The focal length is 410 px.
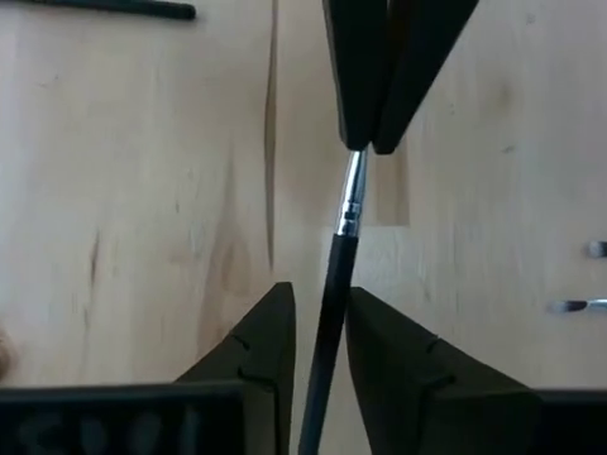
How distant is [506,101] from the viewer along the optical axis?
0.465 ft

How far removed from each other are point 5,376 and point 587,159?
199mm

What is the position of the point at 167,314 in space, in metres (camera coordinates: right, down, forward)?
(-0.042, 0.027, 0.124)

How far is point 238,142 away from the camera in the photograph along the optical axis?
13.3 cm

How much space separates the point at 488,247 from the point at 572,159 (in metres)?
0.043

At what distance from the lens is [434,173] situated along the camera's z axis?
0.448 feet

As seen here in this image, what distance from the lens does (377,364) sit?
0.078 m

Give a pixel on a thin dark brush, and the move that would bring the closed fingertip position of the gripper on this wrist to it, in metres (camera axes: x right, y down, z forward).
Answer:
(331, 278), offset (0.001, -0.008, -0.010)

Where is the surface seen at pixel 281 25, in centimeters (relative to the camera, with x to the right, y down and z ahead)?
(-0.8, -6.9, 14.0)

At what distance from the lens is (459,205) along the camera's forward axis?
0.136 m

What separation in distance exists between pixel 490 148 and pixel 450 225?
0.030 m

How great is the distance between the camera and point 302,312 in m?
0.127

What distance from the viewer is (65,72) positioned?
132 mm

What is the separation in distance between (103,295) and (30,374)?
0.032 metres

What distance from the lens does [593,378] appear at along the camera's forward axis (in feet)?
0.430
